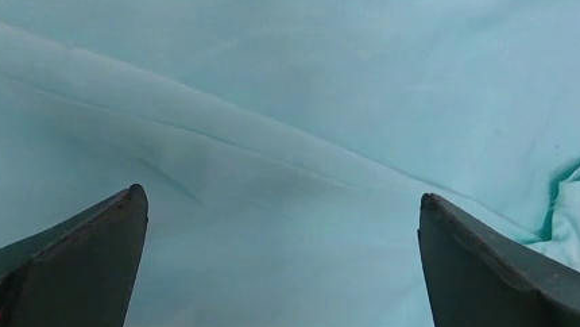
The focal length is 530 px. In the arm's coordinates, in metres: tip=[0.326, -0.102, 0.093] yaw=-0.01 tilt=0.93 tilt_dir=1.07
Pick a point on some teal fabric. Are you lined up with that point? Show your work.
Teal fabric: at (293, 22)
Spot straight below the gripper: (183, 166)
Error right in the image ≈ 0.049 m
Error up in the image ≈ 0.062 m
Image right, in the arm's axes = (cos(yaw), sin(yaw)) = (cos(-0.01), sin(-0.01)) = (1.000, -0.010)
Image up, in the arm's axes = (-sin(yaw), cos(yaw)) = (0.010, 1.000)
Move = error right × image right + error up × image up = 0.049 × (1.000, -0.010) + 0.062 × (0.010, 1.000) = (0.050, 0.062) m
Target = tip + move = (0.326, -0.102) + (0.050, 0.062) = (0.376, -0.040) m
Distance to move = √(0.050² + 0.062²) = 0.080 m
Lined up (within 0.02 m)? 0.080 ≥ 0.02, so no
